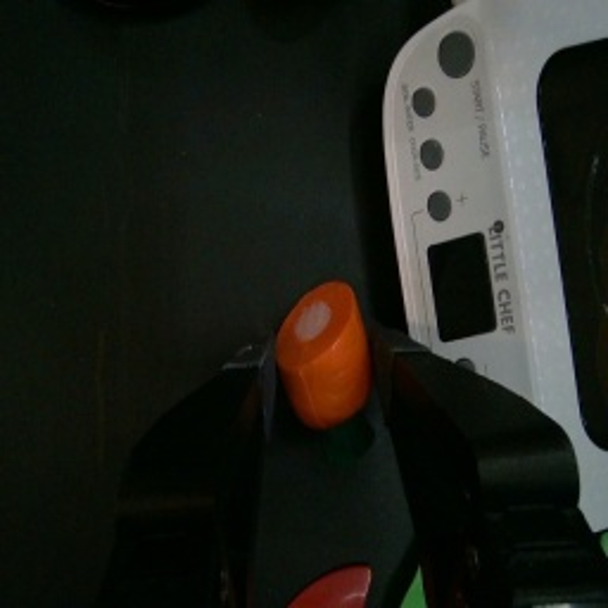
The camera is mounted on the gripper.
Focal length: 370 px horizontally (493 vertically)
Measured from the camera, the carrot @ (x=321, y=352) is 5.2 inches away.
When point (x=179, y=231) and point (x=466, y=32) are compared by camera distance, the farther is point (x=179, y=231).
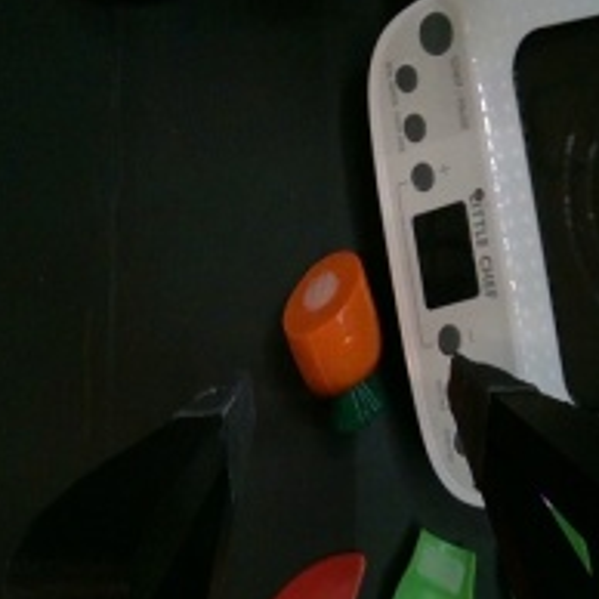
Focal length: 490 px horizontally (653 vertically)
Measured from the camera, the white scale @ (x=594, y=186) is 7.2 inches away.
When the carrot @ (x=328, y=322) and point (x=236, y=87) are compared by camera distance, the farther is point (x=236, y=87).
